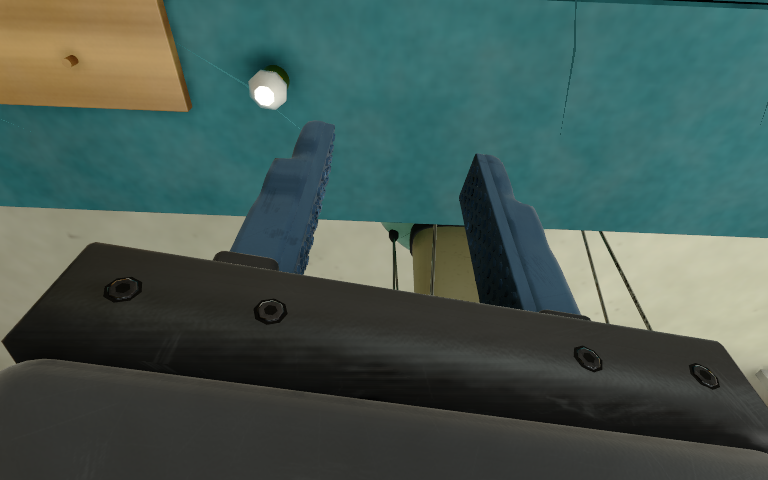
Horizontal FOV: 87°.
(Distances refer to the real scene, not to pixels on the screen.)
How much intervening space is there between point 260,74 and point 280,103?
1.9 cm

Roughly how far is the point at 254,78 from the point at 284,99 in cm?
2.0

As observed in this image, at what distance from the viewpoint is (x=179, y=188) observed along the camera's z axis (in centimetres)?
31.0

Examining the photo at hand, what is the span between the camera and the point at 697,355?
71 mm

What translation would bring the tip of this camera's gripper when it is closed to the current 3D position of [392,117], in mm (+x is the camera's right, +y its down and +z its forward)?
(0, -52, 119)

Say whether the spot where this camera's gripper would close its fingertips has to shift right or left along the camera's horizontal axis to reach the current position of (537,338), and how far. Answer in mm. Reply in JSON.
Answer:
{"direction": "right", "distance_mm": 19}

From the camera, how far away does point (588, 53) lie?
0.24 meters

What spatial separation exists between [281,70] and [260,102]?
0.03 meters

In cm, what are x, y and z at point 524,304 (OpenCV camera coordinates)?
(3.1, 1.4, 9.1)

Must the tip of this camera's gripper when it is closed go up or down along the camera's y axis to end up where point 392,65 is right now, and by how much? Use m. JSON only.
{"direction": "up", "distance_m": 0.078}

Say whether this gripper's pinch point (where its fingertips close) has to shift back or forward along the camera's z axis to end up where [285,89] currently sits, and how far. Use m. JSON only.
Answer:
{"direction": "forward", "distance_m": 0.089}

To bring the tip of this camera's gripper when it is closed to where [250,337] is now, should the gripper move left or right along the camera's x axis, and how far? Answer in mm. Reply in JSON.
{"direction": "left", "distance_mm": 24}

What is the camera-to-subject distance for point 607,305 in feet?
5.24

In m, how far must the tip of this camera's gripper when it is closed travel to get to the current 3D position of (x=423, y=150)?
0.14

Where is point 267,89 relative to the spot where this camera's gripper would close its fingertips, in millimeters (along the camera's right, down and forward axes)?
(-72, -57, 82)

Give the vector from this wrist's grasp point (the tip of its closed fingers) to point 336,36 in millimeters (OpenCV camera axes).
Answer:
(-34, -90, 88)

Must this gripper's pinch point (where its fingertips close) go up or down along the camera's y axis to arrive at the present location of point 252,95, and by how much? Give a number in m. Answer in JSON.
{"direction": "up", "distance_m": 0.056}

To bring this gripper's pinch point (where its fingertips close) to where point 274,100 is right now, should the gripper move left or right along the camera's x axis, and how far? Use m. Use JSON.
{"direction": "left", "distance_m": 0.070}

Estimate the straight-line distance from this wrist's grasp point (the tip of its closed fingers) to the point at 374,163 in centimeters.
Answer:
14.5

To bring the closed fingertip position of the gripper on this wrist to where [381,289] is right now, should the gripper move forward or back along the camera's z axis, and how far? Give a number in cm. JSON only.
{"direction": "back", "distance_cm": 8.2}
